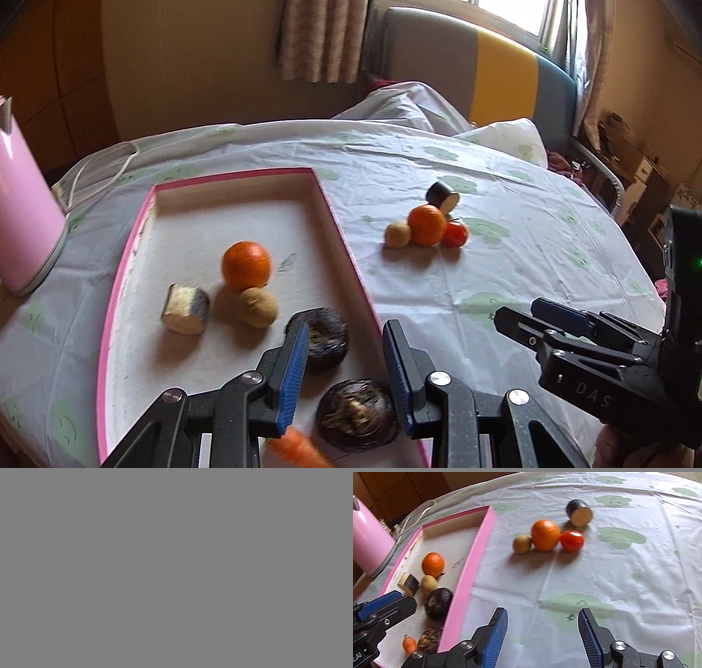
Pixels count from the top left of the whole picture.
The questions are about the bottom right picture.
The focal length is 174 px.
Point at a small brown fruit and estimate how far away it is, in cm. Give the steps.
Position in the image: (521, 544)
Edges: (521, 534), (521, 554)
Span in pixels = 554 - 534 = 20 px
True span: about 2.6 cm
Depth = focal length * true span / span in pixels = 174 * 2.6 / 20 = 22.6 cm
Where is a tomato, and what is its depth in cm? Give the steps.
Position in the image: (571, 541)
Edges: (560, 541), (584, 541)
Span in pixels = 584 - 560 = 24 px
True span: about 3.0 cm
Depth = focal length * true span / span in pixels = 174 * 3.0 / 24 = 21.8 cm
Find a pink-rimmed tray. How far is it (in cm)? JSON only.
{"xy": [475, 560], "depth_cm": 22.4}
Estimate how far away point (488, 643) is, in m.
0.079
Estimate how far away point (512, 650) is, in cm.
14.9
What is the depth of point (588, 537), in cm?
23.0
